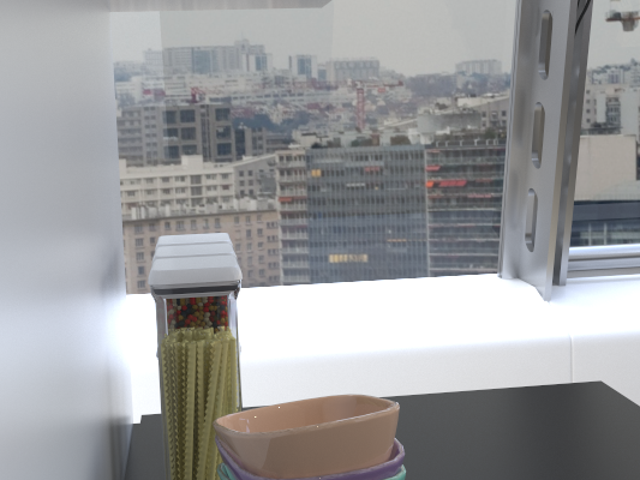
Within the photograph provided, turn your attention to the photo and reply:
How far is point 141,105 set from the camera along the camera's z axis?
11.0 ft

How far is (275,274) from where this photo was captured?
11.9 feet

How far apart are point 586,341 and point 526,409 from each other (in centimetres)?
161

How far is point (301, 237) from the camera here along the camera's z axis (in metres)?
3.59

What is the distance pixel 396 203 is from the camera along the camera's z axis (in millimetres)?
3584

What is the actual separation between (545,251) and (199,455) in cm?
228

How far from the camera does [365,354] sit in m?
3.18

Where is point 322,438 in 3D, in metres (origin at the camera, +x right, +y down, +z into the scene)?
(0.00, 0.19, 1.03)

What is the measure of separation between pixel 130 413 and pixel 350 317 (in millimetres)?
1678

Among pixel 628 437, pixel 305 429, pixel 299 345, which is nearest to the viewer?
pixel 305 429

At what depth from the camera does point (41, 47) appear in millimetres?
857

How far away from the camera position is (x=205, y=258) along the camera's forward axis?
1.37 meters

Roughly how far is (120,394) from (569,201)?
2.21m

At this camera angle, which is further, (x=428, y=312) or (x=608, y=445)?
(x=428, y=312)

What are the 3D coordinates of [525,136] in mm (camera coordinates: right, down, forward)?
(682, -345, 3516)

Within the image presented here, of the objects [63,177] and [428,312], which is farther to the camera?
[428,312]

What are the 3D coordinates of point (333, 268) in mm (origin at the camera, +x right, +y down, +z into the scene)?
(46, 96, 3650)

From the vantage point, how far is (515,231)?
3.65 metres

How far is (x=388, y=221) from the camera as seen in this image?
3.60 meters

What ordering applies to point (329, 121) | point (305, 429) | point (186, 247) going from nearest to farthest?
point (305, 429) → point (186, 247) → point (329, 121)

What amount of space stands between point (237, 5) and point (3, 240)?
3.55ft

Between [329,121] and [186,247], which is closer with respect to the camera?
[186,247]

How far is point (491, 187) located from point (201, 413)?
2442 millimetres
